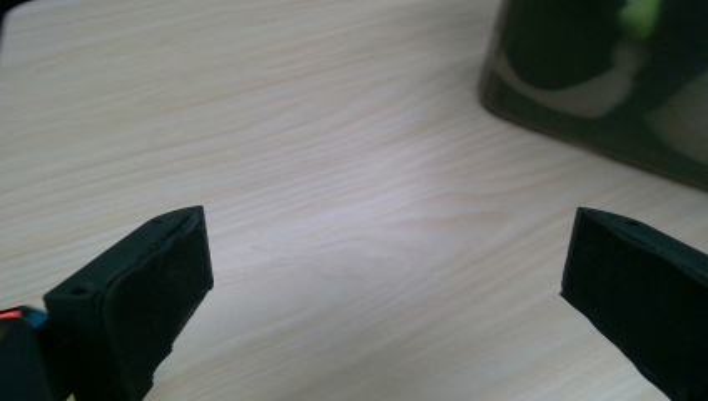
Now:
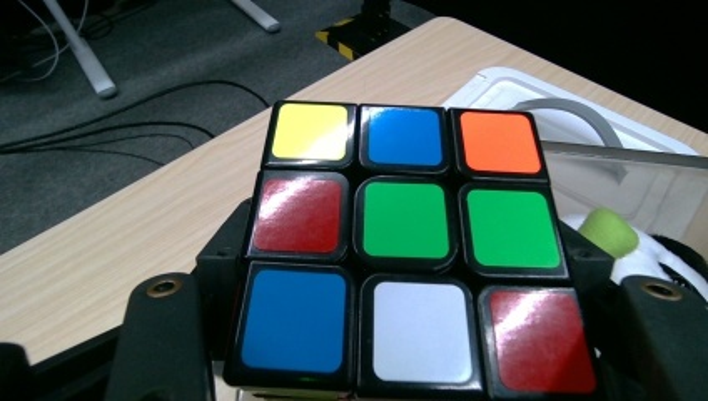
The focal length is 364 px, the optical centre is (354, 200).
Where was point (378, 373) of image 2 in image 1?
out of view
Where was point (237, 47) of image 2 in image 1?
out of view
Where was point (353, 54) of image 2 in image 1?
out of view
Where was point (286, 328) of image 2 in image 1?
out of view
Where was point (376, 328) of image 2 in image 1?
out of view
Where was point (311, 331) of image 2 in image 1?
out of view
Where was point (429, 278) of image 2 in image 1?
moved
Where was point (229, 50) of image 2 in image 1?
out of view
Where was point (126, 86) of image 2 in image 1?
out of view
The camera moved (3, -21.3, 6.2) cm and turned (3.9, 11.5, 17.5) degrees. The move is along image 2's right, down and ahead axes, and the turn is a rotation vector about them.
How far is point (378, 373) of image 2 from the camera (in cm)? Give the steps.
Same point in image 1: out of view, so can't triangulate
Depth ≈ 5.8 cm
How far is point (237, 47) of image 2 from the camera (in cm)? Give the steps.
Same point in image 1: out of view, so can't triangulate
Depth ≈ 161.6 cm
